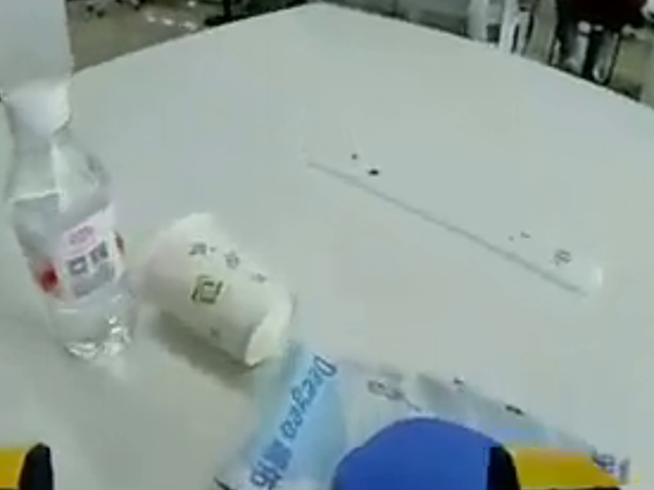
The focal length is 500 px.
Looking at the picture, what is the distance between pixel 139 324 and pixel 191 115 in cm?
33.9

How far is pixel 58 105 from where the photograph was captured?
21.3cm

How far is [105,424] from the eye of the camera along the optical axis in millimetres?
270

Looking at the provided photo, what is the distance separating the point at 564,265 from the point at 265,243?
26.7cm

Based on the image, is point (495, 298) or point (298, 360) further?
point (495, 298)

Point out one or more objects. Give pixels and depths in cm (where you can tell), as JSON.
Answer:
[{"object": "clear bottle", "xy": [67, 239]}, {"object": "white paper cup", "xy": [217, 291], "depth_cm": 28.6}, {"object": "flat light-blue packet", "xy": [288, 434], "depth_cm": 26.0}, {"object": "white table", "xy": [645, 196], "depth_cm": 53.4}]

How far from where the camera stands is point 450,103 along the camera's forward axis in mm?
677

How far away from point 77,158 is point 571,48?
273.4 cm

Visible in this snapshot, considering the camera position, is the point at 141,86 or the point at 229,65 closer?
the point at 141,86

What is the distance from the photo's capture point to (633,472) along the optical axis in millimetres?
264

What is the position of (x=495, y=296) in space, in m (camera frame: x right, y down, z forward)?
(0.135, 0.041, 0.384)

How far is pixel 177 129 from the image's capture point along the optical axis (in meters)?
0.560

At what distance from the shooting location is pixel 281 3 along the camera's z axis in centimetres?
265.7

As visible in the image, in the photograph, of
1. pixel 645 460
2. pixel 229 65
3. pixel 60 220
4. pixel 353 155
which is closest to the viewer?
pixel 60 220

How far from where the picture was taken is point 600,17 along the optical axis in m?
2.024

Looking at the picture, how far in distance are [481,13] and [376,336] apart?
88.8 cm

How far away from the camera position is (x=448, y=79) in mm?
750

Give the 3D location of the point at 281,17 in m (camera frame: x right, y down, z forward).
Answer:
(-0.086, -0.483, 0.993)
